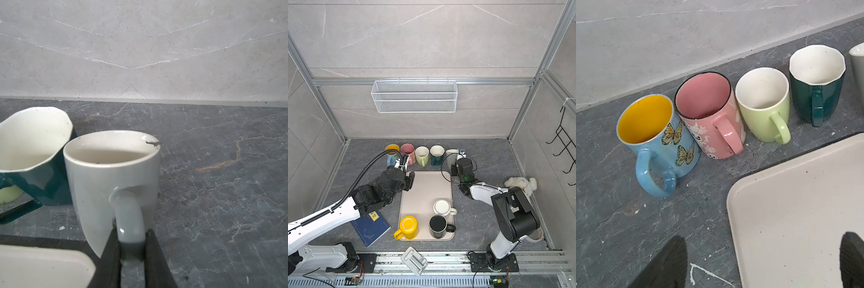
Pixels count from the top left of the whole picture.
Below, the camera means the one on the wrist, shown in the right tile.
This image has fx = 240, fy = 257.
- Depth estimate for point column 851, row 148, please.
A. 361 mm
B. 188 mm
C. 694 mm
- A.
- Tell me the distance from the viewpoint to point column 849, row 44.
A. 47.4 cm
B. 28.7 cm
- A.
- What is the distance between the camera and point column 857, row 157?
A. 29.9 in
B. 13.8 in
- B.
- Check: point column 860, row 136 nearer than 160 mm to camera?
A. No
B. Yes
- A.
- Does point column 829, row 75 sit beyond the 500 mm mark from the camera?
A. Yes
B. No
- B.
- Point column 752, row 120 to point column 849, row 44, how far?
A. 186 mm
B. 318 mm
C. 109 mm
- B.
